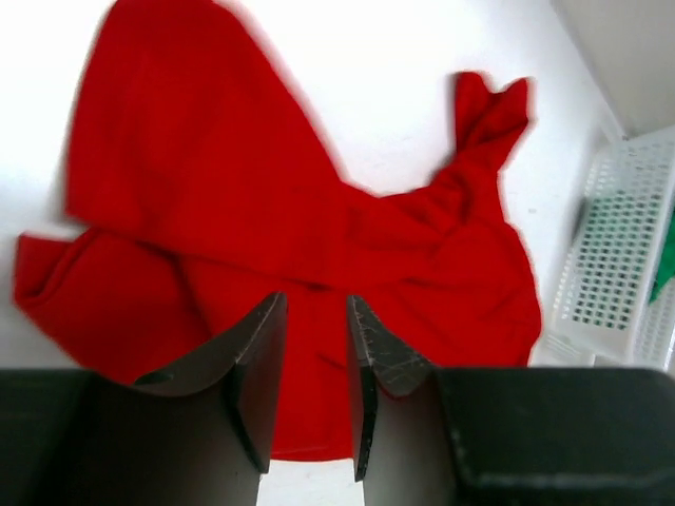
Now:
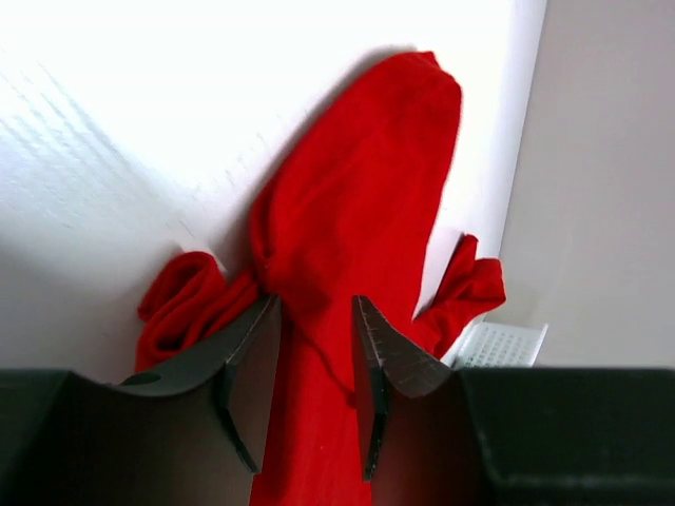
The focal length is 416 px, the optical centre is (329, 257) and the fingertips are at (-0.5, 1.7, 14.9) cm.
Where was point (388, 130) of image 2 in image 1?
[155, 51]
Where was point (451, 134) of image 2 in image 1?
[230, 19]
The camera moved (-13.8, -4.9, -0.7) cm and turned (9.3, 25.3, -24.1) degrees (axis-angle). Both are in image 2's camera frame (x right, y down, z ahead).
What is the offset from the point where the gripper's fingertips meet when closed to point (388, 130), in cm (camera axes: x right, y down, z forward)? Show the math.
Same point in image 1: (155, 51)
Lens distortion: small
Without the rotation = (155, 51) rotated by (-9.3, -25.3, 24.1) degrees = (31, -18)
Parallax in x = 31 - 388 = -357 px
Pixels from centre = 31 - 329 = -298 px
Depth = (focal length * move right - pixels from centre * move ahead) / parallax = (416 * (-13.8) - (-298) * (-0.7)) / (-357) = (-5740.8 - 208.6) / (-357) = -5949.4 / (-357) = 16.7 cm
Right of the camera = (x - centre x) * depth / focal length = (388 - 329) * 16.7 / 416 = 2.4 cm
Down from the camera = (y - centre y) * depth / focal length = (130 - 257) * 16.7 / 416 = -5.1 cm
From the fingertips = (right, down, depth) - fingertips = (2.4, -5.1, 16.7) - (-0.5, 1.7, 14.9) = (2.9, -6.8, 1.8) cm
Between the fingers? no
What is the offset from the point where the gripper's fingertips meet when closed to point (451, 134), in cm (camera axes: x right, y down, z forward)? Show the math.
Same point in image 1: (230, 19)
Lens distortion: small
Without the rotation = (230, 19) rotated by (-9.3, -25.3, 24.1) degrees = (136, 11)
Parallax in x = 136 - 451 = -315 px
Pixels from centre = 136 - 329 = -193 px
Depth = (focal length * move right - pixels from centre * move ahead) / parallax = (416 * (-13.8) - (-193) * (-0.7)) / (-315) = (-5740.8 - 135.1) / (-315) = -5875.9 / (-315) = 18.7 cm
Right of the camera = (x - centre x) * depth / focal length = (451 - 329) * 18.7 / 416 = 5.5 cm
Down from the camera = (y - centre y) * depth / focal length = (134 - 257) * 18.7 / 416 = -5.5 cm
From the fingertips = (right, down, depth) - fingertips = (5.5, -5.5, 18.7) - (-0.5, 1.7, 14.9) = (6.0, -7.2, 3.8) cm
Between the fingers? no
